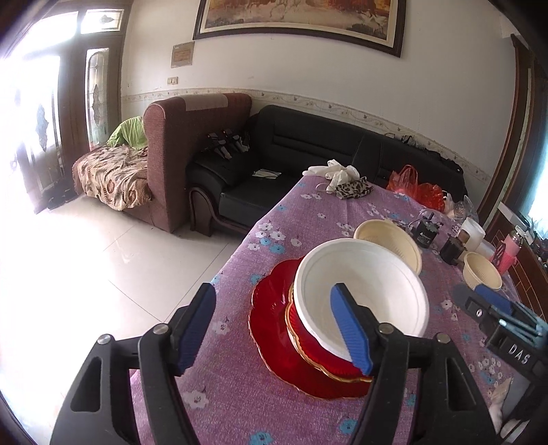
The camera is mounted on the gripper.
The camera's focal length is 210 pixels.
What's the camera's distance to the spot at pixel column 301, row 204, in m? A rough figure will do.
0.49 meters.
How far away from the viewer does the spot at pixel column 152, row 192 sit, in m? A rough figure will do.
1.20 meters.
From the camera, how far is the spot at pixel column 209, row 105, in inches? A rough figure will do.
44 inches.
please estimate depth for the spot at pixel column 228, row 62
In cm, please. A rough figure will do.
145 centimeters.
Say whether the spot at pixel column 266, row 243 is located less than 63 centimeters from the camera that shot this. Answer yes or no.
Yes.
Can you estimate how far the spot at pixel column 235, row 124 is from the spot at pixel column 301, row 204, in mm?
1284 millimeters.
